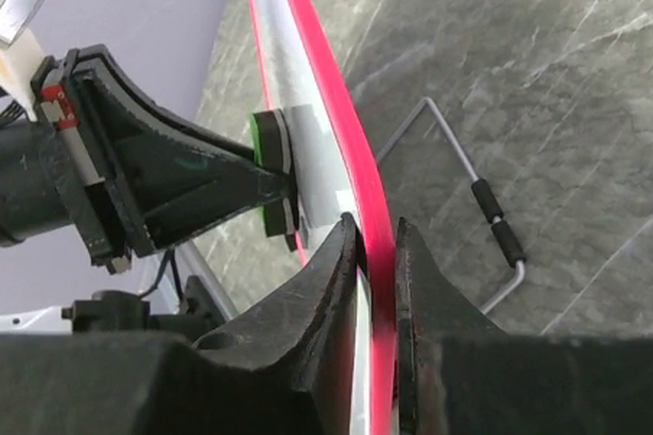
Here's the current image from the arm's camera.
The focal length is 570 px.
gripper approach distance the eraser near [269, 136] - 0.13 metres
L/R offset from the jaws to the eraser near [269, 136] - left by 0.07 metres
